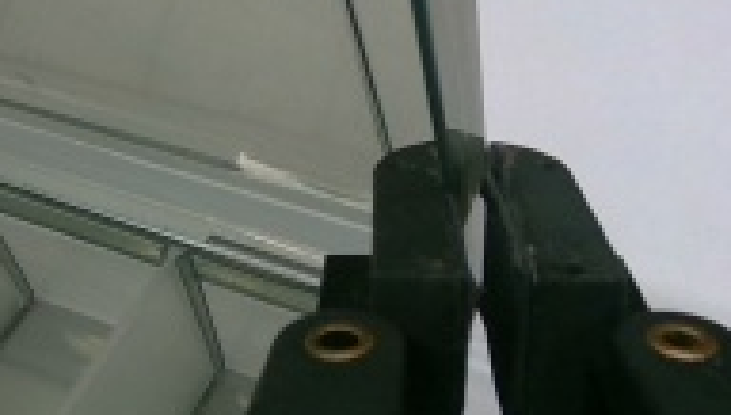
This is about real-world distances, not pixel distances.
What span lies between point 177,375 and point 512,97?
0.119 m

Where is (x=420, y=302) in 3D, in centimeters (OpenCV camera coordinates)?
(0.5, 0.8, 7.5)

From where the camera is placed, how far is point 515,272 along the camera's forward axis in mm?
79

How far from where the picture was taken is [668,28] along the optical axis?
0.782 feet

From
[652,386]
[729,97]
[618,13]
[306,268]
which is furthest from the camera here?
[618,13]

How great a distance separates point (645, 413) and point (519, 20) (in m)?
0.197

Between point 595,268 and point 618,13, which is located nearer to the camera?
point 595,268

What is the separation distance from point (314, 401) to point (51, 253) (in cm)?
11.9

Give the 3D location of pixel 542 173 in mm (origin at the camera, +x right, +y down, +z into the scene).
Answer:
(21, -4, 95)

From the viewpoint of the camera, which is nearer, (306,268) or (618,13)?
(306,268)

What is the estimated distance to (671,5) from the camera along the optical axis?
245 millimetres

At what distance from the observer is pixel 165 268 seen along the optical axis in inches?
5.59

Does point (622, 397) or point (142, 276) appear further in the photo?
point (142, 276)

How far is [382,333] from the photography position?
71mm

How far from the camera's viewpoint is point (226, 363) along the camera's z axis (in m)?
0.170

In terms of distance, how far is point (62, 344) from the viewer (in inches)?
7.12

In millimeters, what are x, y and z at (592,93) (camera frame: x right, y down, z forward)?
(62, -31, 222)

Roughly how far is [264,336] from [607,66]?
0.430 feet

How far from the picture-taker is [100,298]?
175 millimetres

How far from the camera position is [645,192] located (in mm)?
199

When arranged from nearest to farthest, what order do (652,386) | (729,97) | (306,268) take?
(652,386) → (306,268) → (729,97)

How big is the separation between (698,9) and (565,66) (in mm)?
49

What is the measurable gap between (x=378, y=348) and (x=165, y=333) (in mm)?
87
